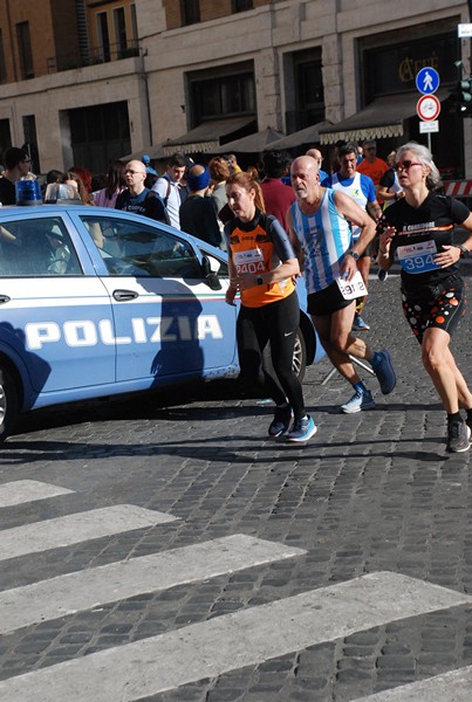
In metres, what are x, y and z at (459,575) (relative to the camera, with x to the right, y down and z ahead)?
(0.92, 0.92, 5.10)

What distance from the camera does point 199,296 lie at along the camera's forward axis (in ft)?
29.9

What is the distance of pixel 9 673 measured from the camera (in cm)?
434

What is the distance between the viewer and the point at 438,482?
6621 mm

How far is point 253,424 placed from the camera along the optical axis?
864cm

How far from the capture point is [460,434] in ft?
23.6

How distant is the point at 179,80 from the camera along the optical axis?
123 ft

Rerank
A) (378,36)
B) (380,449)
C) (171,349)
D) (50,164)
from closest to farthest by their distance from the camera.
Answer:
(380,449), (171,349), (378,36), (50,164)

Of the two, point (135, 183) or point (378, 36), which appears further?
point (378, 36)

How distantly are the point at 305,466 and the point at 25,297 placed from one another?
7.32 feet

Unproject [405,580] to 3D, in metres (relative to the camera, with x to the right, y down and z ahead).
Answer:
(0.69, 0.93, 5.04)

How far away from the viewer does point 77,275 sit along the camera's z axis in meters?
8.52

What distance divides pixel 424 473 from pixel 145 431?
8.13ft

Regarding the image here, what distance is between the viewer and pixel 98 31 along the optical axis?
43906 millimetres

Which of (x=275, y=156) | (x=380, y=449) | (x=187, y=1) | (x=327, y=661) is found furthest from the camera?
(x=187, y=1)

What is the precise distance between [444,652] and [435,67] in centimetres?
2590

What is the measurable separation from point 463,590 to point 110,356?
4137 millimetres

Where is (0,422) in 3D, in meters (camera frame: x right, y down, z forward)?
(-1.54, 0.47, 8.11)

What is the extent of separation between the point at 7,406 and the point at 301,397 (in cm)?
192

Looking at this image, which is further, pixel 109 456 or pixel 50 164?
pixel 50 164

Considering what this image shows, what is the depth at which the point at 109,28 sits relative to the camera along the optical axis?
43.4m

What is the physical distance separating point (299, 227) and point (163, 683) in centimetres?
465

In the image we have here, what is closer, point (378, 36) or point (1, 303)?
point (1, 303)
